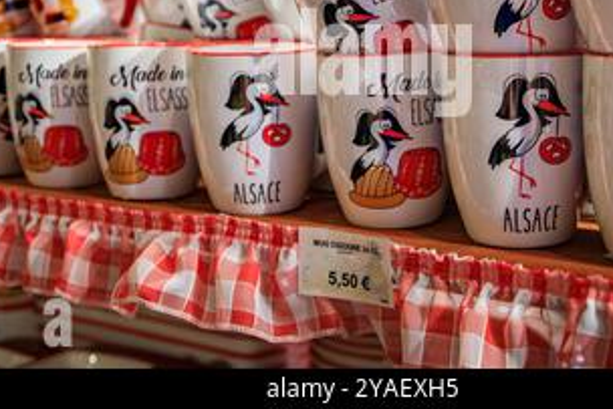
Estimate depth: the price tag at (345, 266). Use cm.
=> About 84.4 cm.
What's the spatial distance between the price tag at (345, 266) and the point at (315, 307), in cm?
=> Estimated: 3.1 cm.
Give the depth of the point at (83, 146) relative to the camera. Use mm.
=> Estimated at 996 mm.
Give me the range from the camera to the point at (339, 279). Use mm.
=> The point at (339, 279) sits about 844 mm away.
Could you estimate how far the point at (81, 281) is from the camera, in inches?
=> Roughly 36.8 in from the viewpoint.
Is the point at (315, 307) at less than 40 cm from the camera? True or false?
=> False
